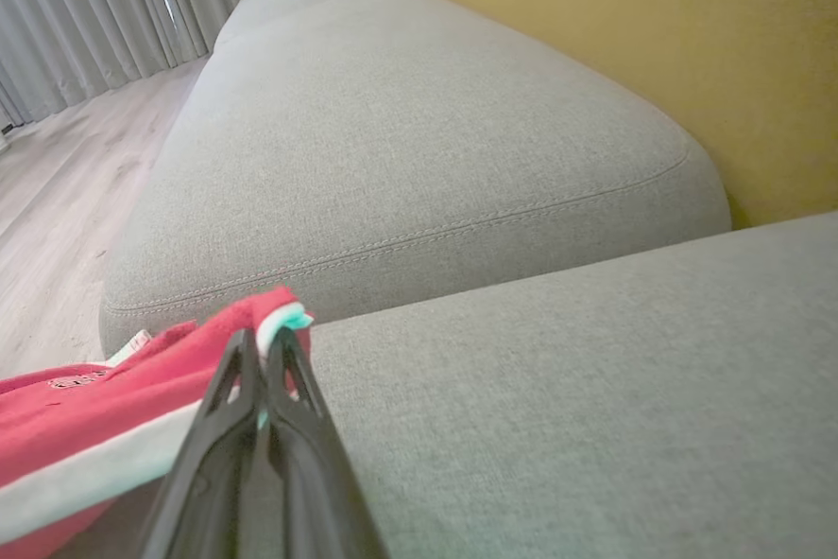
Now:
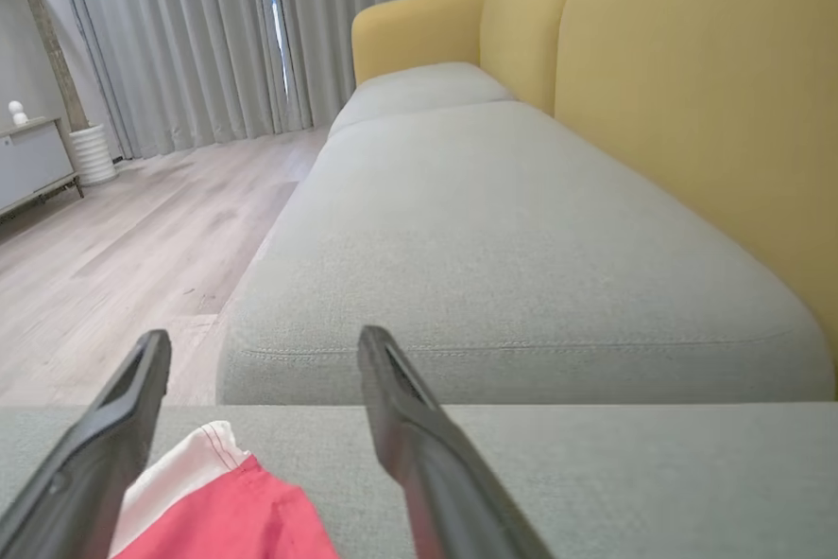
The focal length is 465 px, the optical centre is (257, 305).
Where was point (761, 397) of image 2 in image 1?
[654, 243]
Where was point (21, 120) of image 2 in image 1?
out of view
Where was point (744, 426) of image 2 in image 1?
[628, 281]
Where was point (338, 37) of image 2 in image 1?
out of view
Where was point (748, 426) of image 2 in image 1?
[632, 280]
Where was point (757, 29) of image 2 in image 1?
out of view
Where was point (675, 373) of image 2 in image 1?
[562, 235]
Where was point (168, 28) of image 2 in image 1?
out of view
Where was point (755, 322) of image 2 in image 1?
[638, 162]
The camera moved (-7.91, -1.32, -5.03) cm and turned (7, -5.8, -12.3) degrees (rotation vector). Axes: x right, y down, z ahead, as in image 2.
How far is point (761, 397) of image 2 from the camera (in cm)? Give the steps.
Match in image 1: (654, 243)
Lens distortion: too large to triangulate
Estimated depth ≈ 35.2 cm
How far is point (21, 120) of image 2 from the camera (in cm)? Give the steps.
Match in image 1: out of view, so can't triangulate
Estimated depth ≈ 271.4 cm
